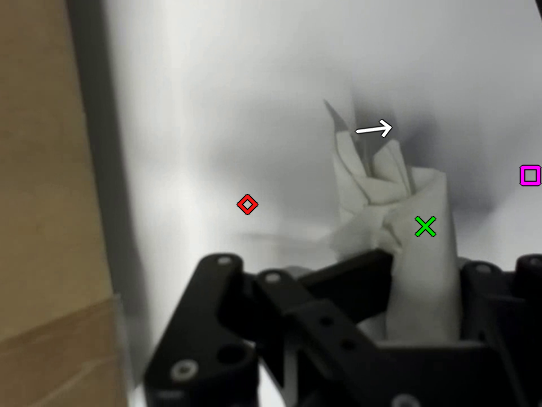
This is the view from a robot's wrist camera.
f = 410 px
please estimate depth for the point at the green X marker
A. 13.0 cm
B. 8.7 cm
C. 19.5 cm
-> A
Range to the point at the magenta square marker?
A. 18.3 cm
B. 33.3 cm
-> A
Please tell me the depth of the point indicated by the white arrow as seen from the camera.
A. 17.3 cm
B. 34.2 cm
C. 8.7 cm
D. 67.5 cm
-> A
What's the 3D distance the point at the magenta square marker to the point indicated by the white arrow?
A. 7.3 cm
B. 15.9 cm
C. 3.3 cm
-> A
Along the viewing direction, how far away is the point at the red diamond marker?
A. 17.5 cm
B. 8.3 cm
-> A
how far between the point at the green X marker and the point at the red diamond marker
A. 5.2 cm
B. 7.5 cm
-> B
